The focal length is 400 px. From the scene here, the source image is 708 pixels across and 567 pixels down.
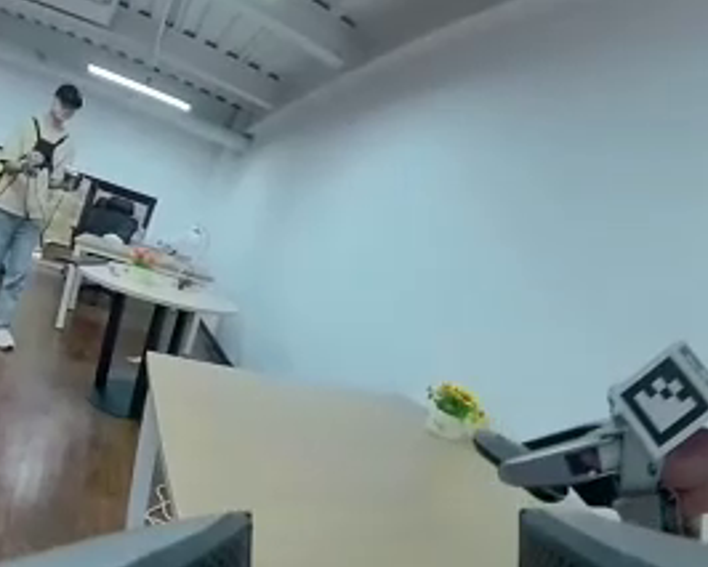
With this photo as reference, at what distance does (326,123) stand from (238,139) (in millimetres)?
3021

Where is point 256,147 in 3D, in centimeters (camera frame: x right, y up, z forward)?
(-128.3, 179.2, 519.6)

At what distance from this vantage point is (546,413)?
1.113 meters

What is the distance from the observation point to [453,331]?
1555 mm

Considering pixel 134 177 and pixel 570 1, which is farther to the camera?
pixel 134 177

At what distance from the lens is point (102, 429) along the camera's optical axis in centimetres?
186.6

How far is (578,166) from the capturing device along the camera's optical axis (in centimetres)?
127.5

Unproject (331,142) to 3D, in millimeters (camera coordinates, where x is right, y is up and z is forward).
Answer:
(-190, 1136, 3184)

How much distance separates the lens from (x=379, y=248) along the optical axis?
2.167m

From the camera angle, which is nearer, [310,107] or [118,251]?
[118,251]

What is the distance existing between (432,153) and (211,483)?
185.5 centimetres

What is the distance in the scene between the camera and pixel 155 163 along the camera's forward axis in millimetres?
5877

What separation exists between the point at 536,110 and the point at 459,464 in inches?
55.20

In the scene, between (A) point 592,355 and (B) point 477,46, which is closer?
(A) point 592,355

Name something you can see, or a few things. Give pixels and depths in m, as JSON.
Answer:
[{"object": "table", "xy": [339, 517], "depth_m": 0.602}]

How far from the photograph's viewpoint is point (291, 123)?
4.261 meters

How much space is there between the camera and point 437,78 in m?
2.199

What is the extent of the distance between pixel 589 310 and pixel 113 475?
200.0cm
